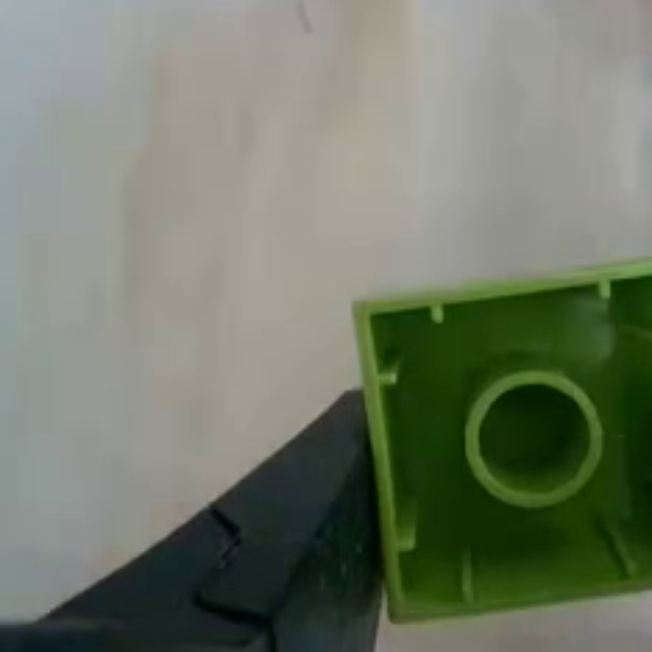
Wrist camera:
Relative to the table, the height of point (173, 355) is 0.0 in.
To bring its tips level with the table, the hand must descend 1.9 in.
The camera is 5.9 in above the table.
